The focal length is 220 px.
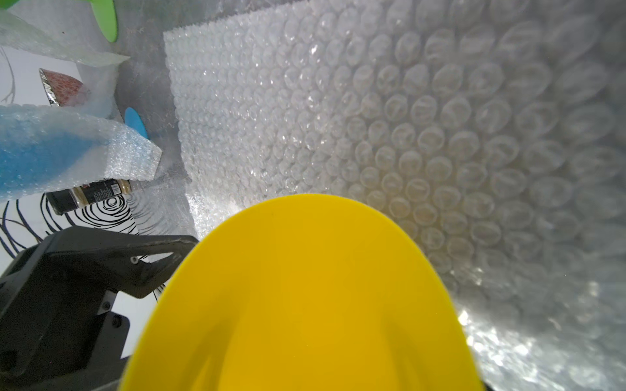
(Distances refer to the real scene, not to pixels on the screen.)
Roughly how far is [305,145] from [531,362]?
133mm

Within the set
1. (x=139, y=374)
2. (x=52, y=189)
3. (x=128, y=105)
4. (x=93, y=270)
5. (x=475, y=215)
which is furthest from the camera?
(x=128, y=105)

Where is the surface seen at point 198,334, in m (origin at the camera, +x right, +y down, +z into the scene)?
(-0.036, 0.044, 0.073)

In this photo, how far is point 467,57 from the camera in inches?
2.81

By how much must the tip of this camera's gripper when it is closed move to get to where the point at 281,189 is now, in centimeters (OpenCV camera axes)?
(-1.8, -5.4, 5.3)

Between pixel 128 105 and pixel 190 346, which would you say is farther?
pixel 128 105

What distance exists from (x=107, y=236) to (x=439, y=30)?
20.9 cm

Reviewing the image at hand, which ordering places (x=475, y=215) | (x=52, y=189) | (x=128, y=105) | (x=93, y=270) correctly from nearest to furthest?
(x=475, y=215) → (x=93, y=270) → (x=52, y=189) → (x=128, y=105)

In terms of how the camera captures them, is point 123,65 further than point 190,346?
Yes

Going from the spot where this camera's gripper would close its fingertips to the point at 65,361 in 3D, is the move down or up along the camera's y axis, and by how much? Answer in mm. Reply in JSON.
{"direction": "down", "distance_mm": 35}

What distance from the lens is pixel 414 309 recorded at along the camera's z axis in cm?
6.8

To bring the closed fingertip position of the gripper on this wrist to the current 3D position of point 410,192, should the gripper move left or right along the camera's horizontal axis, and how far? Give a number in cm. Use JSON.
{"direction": "right", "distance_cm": 4.5}

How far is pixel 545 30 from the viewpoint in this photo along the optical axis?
0.060 m

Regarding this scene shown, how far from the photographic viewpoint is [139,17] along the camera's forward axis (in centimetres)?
20.2

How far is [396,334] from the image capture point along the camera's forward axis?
71 millimetres

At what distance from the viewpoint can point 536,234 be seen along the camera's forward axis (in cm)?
7.5

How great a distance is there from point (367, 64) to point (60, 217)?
68.9cm

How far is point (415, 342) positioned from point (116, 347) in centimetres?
18.0

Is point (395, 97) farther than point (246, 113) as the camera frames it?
No

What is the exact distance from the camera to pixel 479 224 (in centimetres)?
8.4

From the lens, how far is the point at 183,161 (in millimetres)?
238

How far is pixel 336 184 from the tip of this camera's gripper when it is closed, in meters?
0.063

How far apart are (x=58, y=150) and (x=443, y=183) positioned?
0.350 meters

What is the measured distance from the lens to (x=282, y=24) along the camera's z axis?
0.358 feet

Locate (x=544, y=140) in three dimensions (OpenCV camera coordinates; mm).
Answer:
(73, -15, 67)

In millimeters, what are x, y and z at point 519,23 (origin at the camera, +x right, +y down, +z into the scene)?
(61, -46, 63)
